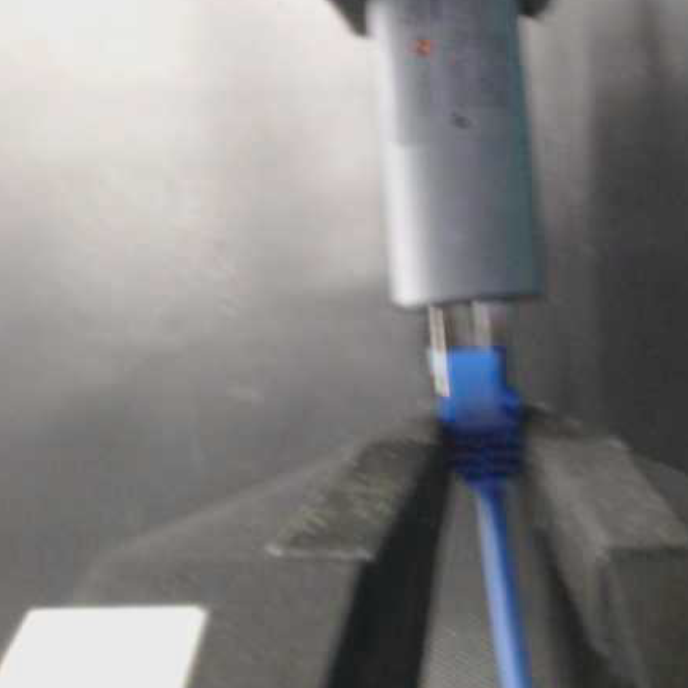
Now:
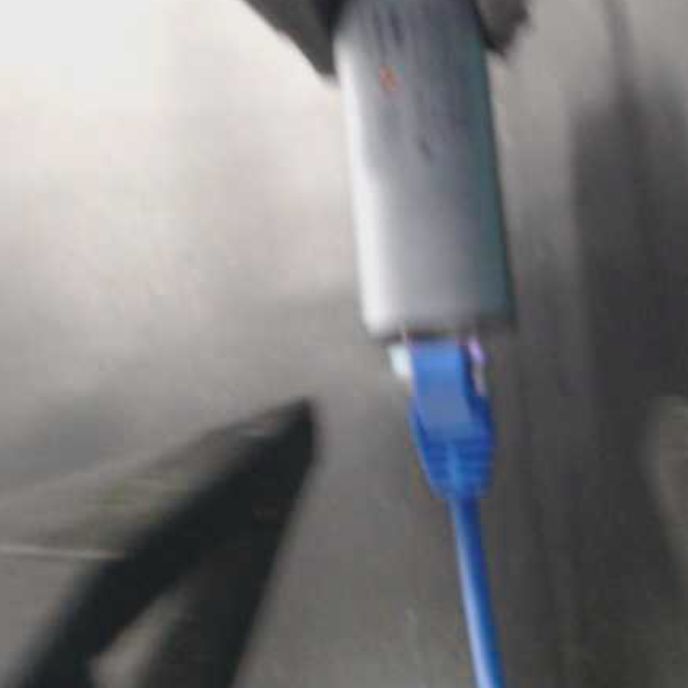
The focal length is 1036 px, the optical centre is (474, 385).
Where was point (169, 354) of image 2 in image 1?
[198, 345]
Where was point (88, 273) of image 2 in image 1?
[114, 259]
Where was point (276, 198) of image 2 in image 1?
[307, 181]
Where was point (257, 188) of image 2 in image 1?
[287, 171]
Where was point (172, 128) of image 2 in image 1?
[199, 106]
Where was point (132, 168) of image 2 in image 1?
[158, 148]
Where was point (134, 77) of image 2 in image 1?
[159, 51]
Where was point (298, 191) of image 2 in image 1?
[330, 174]
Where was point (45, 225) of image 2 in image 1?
[69, 208]
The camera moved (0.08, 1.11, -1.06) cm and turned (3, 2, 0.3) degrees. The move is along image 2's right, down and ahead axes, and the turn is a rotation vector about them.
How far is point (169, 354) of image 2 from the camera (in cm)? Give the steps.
Match in image 1: (198, 345)
Lens distortion: small
Corrected for the turn = (198, 345) rotated by (-3, -2, -0.3) degrees = (159, 401)
Disparity in y = 401 - 354 = 47 px
Pixels from centre = 401 - 385 = 16 px
Depth = (focal length * move down - pixels from centre * move ahead) / disparity = (1036 * 1.11 - 16 * (-1.06)) / 47 = (1149.96 - (-16.96)) / 47 = 1166.92 / 47 = 24.8 cm
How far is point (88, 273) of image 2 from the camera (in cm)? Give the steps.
Match in image 1: (114, 259)
Lens distortion: small
Corrected for the turn = (114, 259) rotated by (-3, -2, -0.3) degrees = (74, 314)
Disparity in y = 314 - 273 = 41 px
Pixels from centre = 314 - 385 = -71 px
Depth = (focal length * move down - pixels from centre * move ahead) / disparity = (1036 * 1.11 - (-71) * (-1.06)) / 41 = (1149.96 - 75.26) / 41 = 1074.7 / 41 = 26.2 cm
